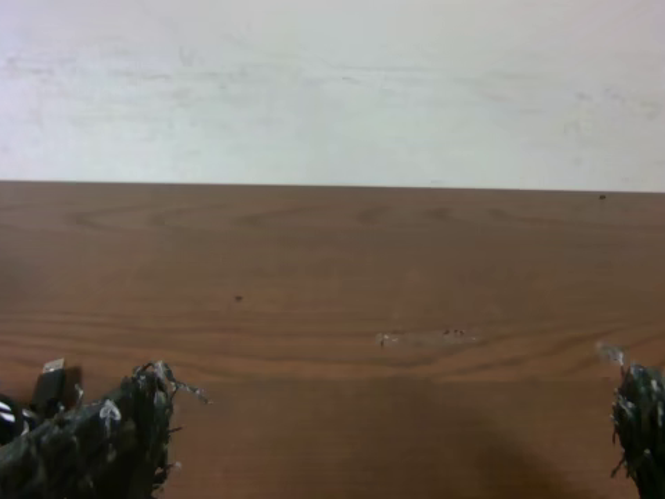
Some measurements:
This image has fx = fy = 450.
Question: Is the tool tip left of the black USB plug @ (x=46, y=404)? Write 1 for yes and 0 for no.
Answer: 0

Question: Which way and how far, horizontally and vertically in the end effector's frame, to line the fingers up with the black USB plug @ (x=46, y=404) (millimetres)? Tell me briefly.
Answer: Move the gripper 208 millimetres left and 131 millimetres down.

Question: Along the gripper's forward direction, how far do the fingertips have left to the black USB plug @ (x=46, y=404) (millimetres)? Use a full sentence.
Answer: Along the tool axis, the black USB plug @ (x=46, y=404) sits beyond the tool tip by 137 millimetres.

